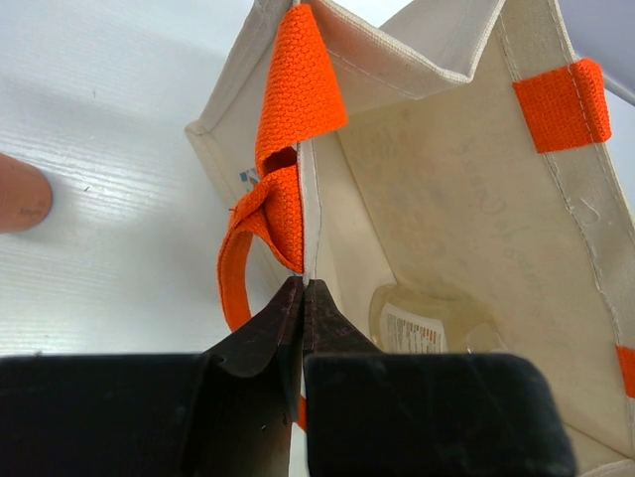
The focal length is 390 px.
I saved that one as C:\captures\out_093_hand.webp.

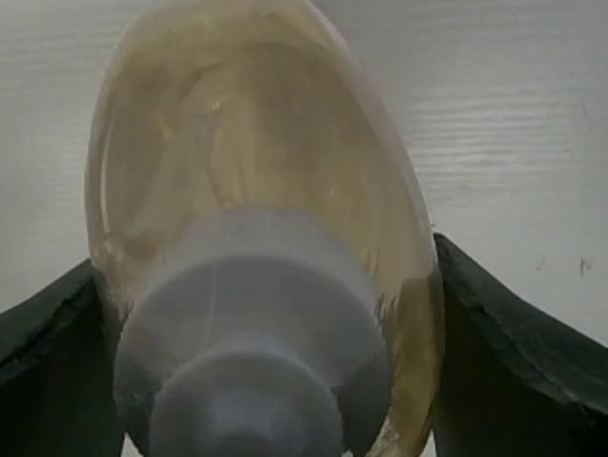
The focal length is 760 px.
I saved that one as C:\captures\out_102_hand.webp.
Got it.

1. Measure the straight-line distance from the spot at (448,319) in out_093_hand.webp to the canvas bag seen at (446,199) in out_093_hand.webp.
Roughly 11.1 cm
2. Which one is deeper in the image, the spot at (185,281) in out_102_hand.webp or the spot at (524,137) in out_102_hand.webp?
The spot at (524,137) in out_102_hand.webp
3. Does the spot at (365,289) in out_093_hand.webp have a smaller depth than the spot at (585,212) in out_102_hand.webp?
No
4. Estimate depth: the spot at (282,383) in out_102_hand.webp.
Roughly 8.5 cm
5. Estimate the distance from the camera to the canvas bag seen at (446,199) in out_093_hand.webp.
Roughly 27.0 cm
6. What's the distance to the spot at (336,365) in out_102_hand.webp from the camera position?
Roughly 9.4 cm
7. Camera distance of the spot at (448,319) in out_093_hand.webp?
Roughly 32.5 cm
